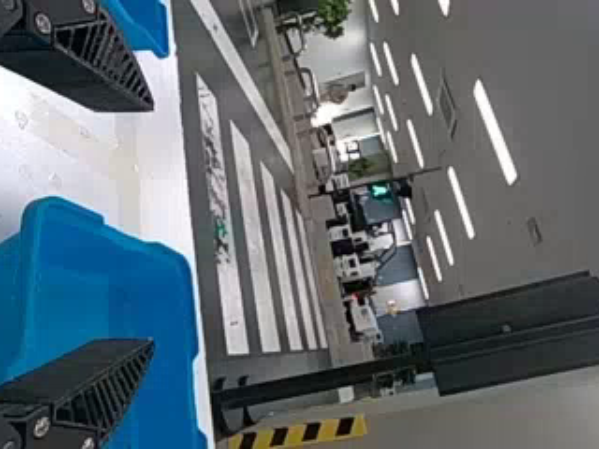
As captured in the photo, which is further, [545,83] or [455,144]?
[455,144]

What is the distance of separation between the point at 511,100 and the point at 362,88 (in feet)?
11.45

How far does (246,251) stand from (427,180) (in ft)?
15.70

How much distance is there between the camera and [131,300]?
476 mm

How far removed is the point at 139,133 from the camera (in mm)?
618

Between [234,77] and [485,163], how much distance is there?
323.8cm

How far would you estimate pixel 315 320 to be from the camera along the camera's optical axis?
596.4cm

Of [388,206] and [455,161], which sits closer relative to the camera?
[455,161]

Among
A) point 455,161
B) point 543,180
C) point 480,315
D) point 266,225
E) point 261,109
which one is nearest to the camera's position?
point 480,315

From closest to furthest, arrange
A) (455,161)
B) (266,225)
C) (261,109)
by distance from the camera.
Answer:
(266,225)
(261,109)
(455,161)

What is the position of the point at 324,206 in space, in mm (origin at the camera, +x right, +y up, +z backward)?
(461, 327, -7437)

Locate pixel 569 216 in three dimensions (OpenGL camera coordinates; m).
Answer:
(2.279, 0.072, -3.386)

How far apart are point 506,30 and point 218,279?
3406mm

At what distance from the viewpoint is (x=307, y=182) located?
7.38 meters

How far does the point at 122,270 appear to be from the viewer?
0.46 meters

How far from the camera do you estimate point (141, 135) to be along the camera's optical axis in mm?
621

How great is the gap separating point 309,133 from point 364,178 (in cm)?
126.4

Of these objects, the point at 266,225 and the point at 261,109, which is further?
the point at 261,109

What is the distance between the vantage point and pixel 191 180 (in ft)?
8.93

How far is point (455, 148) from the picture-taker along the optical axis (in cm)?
612.0

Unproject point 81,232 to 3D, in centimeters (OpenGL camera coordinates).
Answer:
(-19.1, -0.7, -35.6)

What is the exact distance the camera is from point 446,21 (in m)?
5.23

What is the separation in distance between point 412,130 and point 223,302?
5.35m
